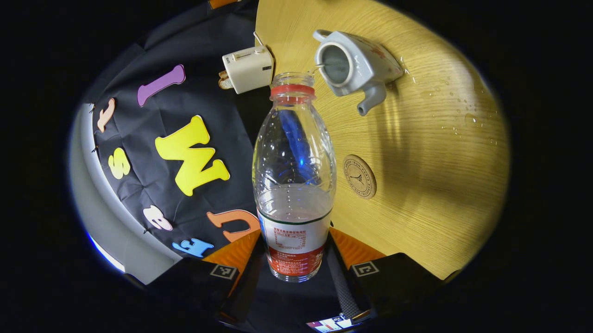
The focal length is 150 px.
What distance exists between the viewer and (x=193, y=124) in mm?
550

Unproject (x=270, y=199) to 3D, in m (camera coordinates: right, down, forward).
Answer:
(-0.017, 0.022, 0.096)

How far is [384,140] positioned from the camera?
16.3 centimetres

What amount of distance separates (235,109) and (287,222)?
2.196ft

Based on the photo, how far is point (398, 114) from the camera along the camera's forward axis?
11.9 centimetres

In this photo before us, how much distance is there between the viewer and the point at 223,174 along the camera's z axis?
627 mm

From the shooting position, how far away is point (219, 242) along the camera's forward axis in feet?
2.300

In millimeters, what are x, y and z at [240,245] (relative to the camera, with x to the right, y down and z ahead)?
(-46, 72, 103)

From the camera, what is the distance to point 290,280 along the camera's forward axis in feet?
0.378

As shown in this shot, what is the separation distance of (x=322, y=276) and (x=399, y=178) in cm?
81.4

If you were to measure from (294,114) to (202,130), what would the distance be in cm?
66.1

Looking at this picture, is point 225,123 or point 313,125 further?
point 225,123

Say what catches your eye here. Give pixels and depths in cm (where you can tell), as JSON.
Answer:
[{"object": "coaster", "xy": [360, 176], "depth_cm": 25.5}, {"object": "water bottle", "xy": [293, 185]}, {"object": "teapot", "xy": [352, 66]}, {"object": "table", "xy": [431, 185]}]

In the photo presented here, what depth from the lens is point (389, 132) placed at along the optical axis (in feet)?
0.484

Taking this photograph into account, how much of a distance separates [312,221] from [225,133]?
63.9 centimetres

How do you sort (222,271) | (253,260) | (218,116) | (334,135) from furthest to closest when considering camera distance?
(218,116) → (334,135) → (253,260) → (222,271)

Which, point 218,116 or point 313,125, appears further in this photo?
point 218,116

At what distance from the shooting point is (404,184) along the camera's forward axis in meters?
0.156
